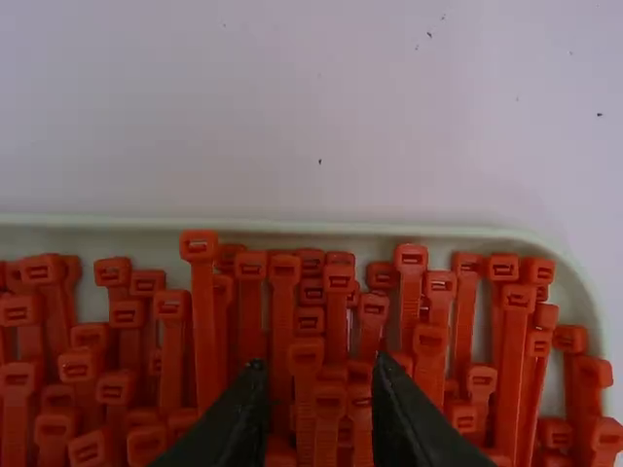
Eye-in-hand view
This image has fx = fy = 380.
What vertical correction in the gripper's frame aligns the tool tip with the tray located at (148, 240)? The gripper should go 21 millimetres up.
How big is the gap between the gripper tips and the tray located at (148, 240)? Around 65 millimetres, I'd say.
